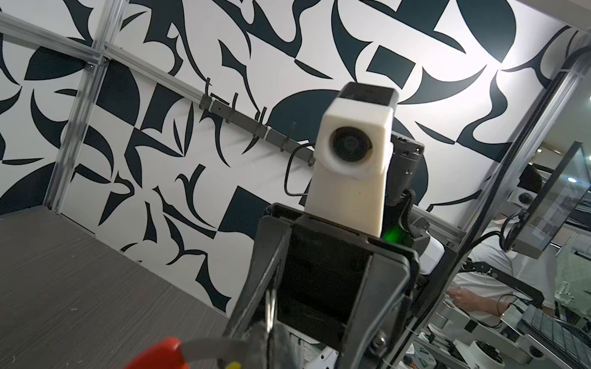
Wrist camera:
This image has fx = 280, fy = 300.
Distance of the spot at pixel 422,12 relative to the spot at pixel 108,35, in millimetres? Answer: 772 mm
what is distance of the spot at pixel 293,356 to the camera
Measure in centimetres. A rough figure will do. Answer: 8 cm
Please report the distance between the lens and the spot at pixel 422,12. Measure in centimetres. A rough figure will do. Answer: 67 cm
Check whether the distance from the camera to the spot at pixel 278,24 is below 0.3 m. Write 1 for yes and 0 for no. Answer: 0
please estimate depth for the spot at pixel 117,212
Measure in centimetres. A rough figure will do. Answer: 77 cm
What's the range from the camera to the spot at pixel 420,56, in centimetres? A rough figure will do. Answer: 68 cm
